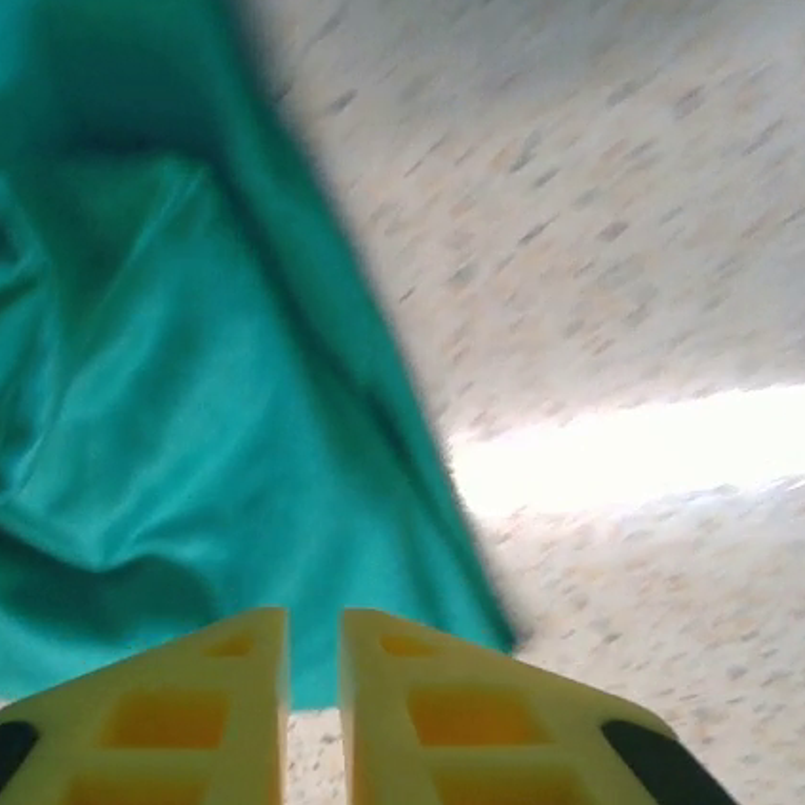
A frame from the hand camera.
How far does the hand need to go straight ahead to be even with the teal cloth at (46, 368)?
62 millimeters.

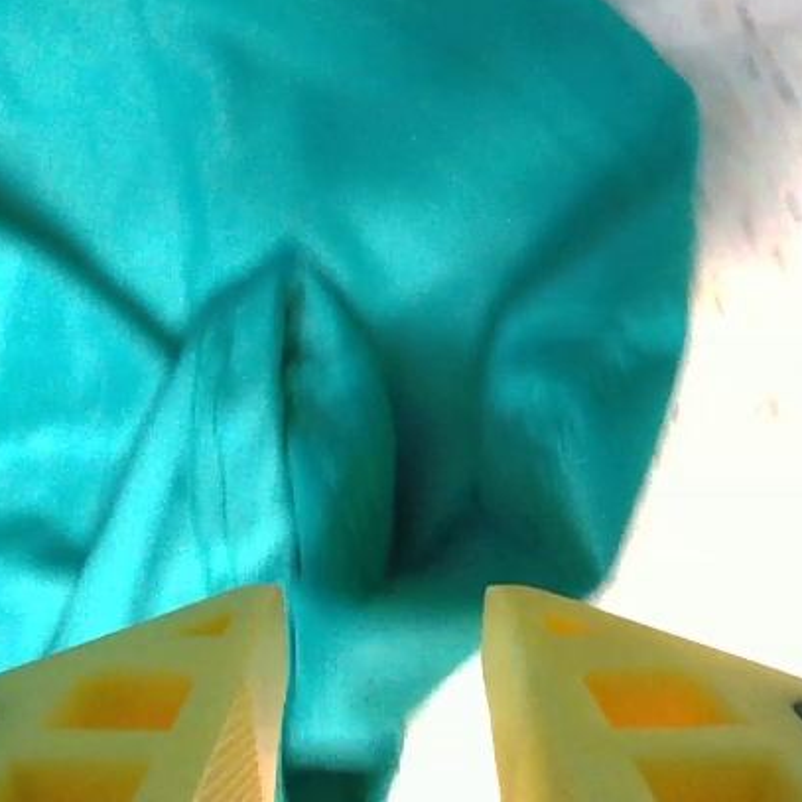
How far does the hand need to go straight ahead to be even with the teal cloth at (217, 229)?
65 millimeters.

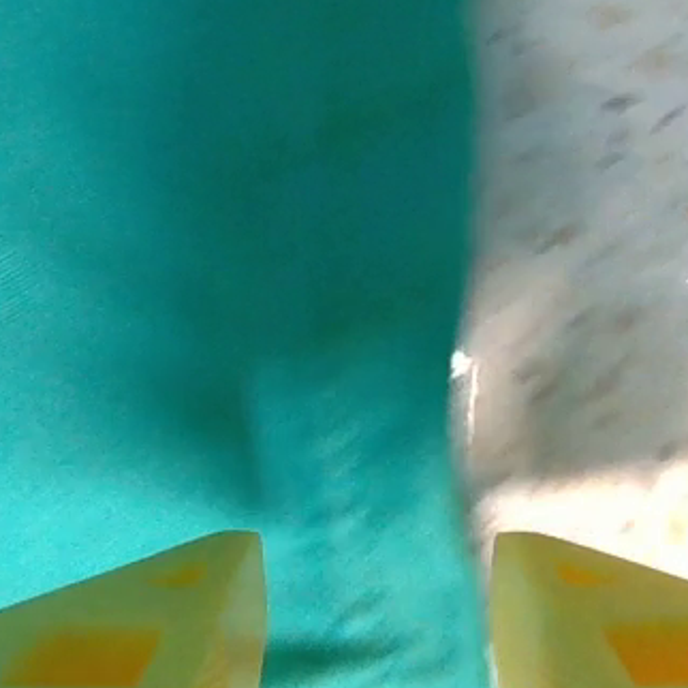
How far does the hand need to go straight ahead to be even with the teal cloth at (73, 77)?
14 millimeters.

